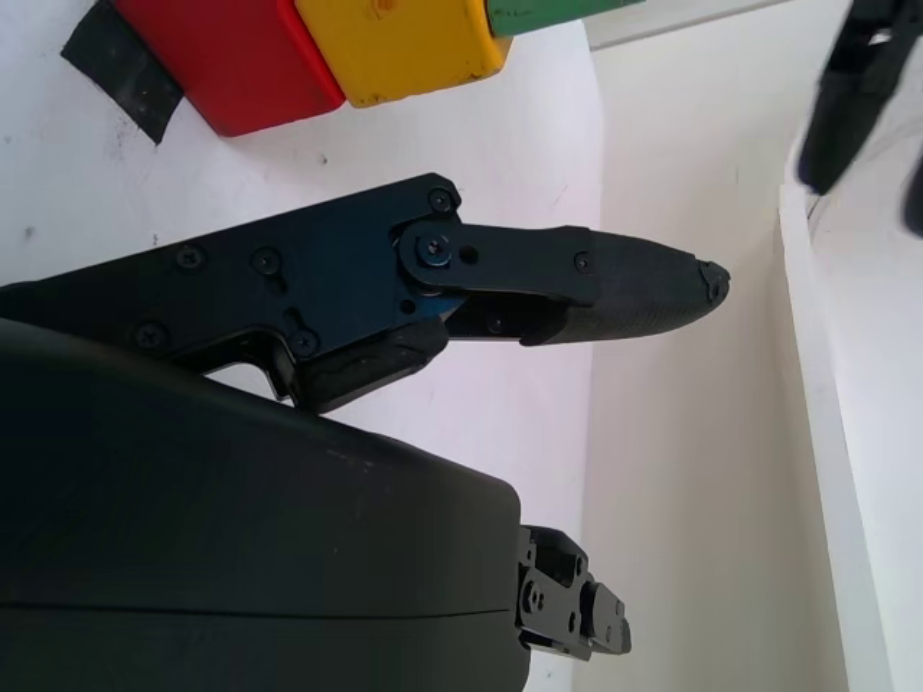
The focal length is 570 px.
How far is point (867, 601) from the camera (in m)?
0.490
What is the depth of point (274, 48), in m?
0.146
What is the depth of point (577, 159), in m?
0.707
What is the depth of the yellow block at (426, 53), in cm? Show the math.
Physical size ~ 4.8 cm
Edge pixels: (322, 53), (506, 53)
Size in pixels = 506 - 322 = 184 px
Distance = focal length * physical size / size in pixels = 570 * 4.8 / 184 = 14.9 cm
